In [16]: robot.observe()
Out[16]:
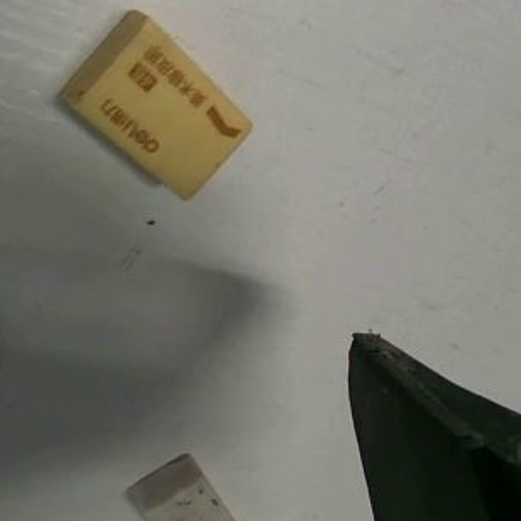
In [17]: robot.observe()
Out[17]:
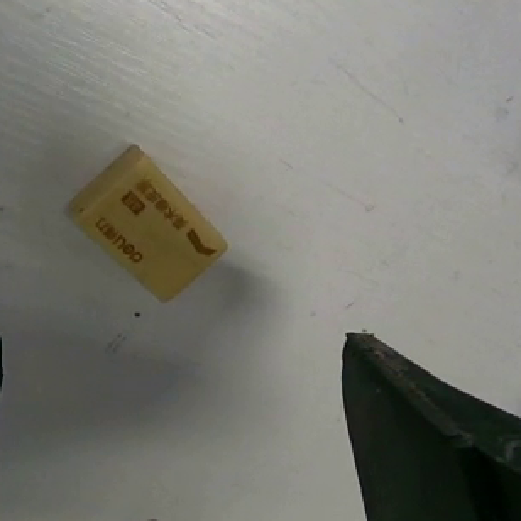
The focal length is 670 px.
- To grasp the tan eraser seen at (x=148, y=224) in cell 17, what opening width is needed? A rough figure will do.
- 1 inch
